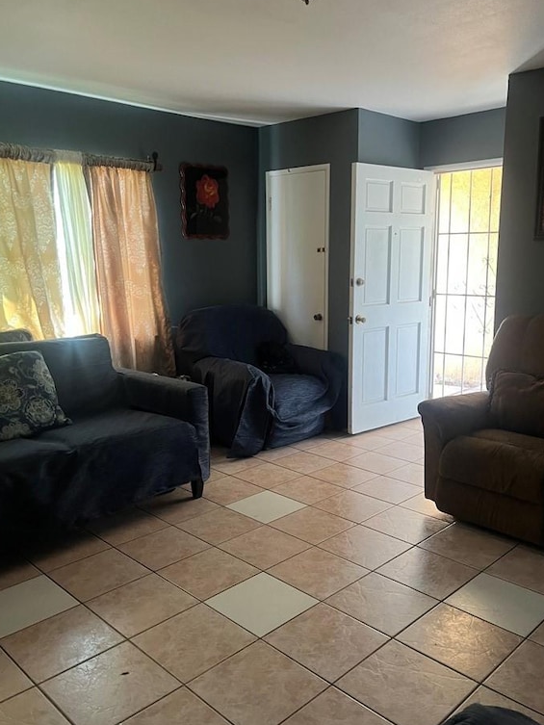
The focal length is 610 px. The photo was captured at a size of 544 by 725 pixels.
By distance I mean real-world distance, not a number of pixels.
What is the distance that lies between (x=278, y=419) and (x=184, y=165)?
204 cm

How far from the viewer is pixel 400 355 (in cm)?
483

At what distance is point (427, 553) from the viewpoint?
2.79 meters

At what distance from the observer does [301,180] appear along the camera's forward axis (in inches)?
185

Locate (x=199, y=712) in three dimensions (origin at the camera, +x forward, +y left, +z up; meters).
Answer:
(1.82, 0.22, -1.04)

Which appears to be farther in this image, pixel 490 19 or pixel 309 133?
pixel 309 133

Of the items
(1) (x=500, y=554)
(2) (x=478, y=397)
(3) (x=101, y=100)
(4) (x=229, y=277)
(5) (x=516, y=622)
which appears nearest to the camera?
(5) (x=516, y=622)

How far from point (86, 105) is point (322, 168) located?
1.71 m

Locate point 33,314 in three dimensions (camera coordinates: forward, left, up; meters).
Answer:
(3.79, 1.50, 0.30)

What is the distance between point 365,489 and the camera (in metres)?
3.55

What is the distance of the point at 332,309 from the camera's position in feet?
15.2

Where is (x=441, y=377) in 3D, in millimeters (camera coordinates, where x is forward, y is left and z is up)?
(5832, -1626, -147)

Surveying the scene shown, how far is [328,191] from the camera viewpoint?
4531mm

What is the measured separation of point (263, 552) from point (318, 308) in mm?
2379

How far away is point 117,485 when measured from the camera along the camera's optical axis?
295 cm

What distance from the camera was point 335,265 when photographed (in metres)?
4.57

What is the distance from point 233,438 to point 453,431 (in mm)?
1509

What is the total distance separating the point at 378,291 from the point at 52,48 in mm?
2671

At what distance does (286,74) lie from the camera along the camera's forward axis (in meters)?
3.44

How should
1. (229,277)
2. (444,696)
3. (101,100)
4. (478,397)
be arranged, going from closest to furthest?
(444,696), (478,397), (101,100), (229,277)

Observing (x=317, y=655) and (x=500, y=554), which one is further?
(x=500, y=554)

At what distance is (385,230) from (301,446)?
172 centimetres

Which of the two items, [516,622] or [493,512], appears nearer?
[516,622]
